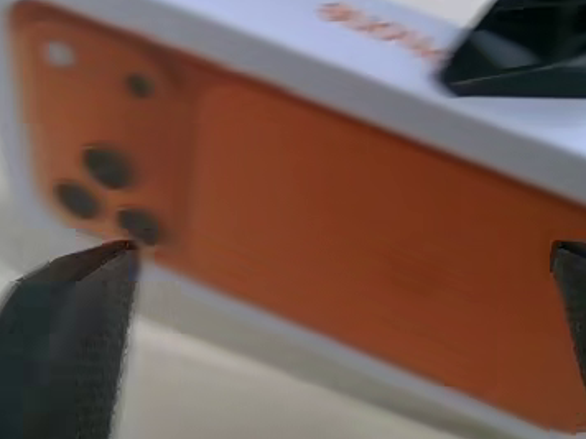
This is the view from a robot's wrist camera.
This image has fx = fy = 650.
What distance separates point [468, 148] from the camera?

roughly 12.3 centimeters

What depth would a depth sensor at the camera report for point [203, 224]?

roughly 16.4 centimeters

hey which is further back, point [116, 354] or point [387, 110]

point [387, 110]

How do point [28, 206] and point [525, 17] compare, which is closer to the camera?

point [525, 17]

Q: distance between point [28, 206] and point [116, 354]?

roughly 11.2 centimeters

Along the viewing direction, how far away is point [377, 158]?

roughly 13.3 centimeters

